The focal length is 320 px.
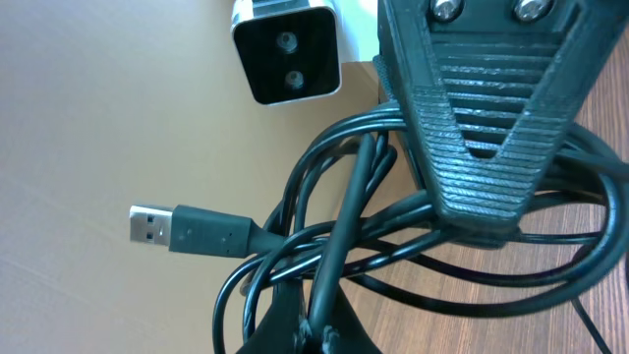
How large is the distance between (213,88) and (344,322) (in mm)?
698

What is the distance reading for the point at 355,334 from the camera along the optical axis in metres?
0.060

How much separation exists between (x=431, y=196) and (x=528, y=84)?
0.036 meters

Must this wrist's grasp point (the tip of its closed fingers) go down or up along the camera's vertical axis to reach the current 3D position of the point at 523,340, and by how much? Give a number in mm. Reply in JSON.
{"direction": "down", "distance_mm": 155}

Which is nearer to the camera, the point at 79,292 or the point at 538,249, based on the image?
the point at 538,249

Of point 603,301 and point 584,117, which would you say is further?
point 584,117

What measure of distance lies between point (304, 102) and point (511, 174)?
2.597 ft

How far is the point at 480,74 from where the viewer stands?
0.080m

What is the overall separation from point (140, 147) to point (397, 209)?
0.605 meters

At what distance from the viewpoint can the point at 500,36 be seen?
3.29 inches

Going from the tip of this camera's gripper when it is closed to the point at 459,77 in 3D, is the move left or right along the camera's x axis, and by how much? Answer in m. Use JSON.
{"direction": "right", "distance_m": 0.038}

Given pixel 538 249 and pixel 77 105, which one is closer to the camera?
pixel 538 249

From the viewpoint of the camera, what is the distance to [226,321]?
2.032 feet

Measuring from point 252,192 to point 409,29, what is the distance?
2.086 feet

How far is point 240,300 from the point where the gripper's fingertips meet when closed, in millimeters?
608

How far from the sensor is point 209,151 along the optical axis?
0.657 meters

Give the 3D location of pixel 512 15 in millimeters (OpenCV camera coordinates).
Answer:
(53, -43, 84)

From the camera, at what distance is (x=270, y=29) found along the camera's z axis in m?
0.128

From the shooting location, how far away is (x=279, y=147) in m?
0.762

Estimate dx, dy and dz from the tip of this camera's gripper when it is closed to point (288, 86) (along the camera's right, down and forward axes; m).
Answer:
(-0.011, -0.077, 0.053)

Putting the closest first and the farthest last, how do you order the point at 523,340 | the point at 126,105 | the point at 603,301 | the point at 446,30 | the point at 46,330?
the point at 446,30, the point at 603,301, the point at 523,340, the point at 46,330, the point at 126,105

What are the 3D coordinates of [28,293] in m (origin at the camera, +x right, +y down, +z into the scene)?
(-0.416, 0.168, 0.458)

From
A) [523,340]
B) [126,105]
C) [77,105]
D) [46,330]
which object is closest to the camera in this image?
[523,340]

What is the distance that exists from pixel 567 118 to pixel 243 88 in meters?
0.722

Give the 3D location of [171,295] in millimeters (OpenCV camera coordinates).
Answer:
(-258, 211, 569)

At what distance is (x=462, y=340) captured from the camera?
41.2 cm

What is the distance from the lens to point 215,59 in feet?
2.303
